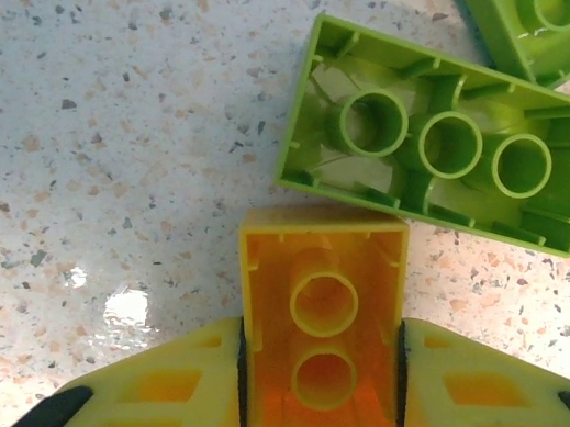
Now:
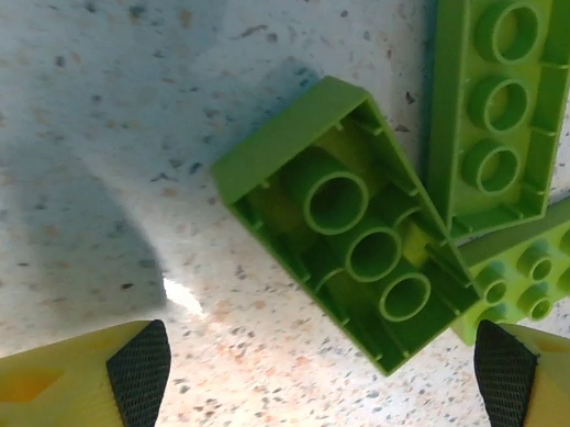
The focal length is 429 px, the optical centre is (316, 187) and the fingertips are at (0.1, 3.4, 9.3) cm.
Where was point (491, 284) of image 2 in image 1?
out of view
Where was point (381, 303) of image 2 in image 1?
[499, 186]
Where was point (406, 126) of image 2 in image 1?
[442, 12]
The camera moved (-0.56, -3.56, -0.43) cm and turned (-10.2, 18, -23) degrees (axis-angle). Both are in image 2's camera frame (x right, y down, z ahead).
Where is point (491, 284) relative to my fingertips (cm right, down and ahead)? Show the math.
In image 1: out of view, so can't triangulate
Depth ≈ 11.8 cm
Right of the camera = (x - centre x) × depth / focal length = (491 - 316) × 11.8 / 429 = 4.8 cm
Down from the camera = (y - centre y) × depth / focal length = (284 - 187) × 11.8 / 429 = 2.7 cm
Offset = (right, down, depth) - fingertips = (4.8, 2.7, 11.8) - (0.1, 3.4, 9.3) = (4.7, -0.7, 2.5) cm
Would the fingertips close on that exact spot? no
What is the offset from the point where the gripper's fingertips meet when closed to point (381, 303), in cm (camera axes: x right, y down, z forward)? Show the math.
In image 1: (499, 186)
Lens distortion: small
Without the rotation = (499, 186) rotated by (10.2, -18, 23) degrees = (359, 154)
Parallax in y = 154 - 303 = -149 px
Pixels from centre = 154 - 187 = -33 px
Depth = (focal length × move down - pixels from centre × move ahead) / parallax = (429 × (-3.56) - (-33) × (-0.43)) / (-149) = (-1527.24 - 14.19) / (-149) = -1541.43 / (-149) = 10.3 cm
Right of the camera = (x - centre x) × depth / focal length = (381 - 316) × 10.3 / 429 = 1.6 cm
Down from the camera = (y - centre y) × depth / focal length = (303 - 187) × 10.3 / 429 = 2.8 cm
Offset = (right, down, depth) - fingertips = (1.6, 2.8, 10.3) - (0.1, 3.4, 9.3) = (1.5, -0.6, 1.0) cm
Would the fingertips close on that exact spot? maybe
